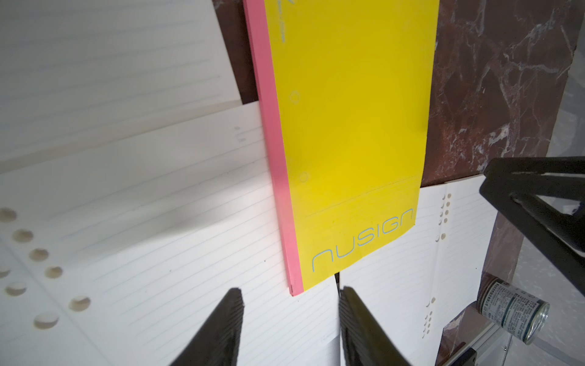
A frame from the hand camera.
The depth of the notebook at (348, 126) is one hundred forty-six millimetres.
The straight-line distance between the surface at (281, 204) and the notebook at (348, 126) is seventy millimetres.
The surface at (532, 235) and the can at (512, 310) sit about three hundred fifty-two millimetres from each other.
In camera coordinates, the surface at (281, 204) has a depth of one hundred thirty-six millimetres.
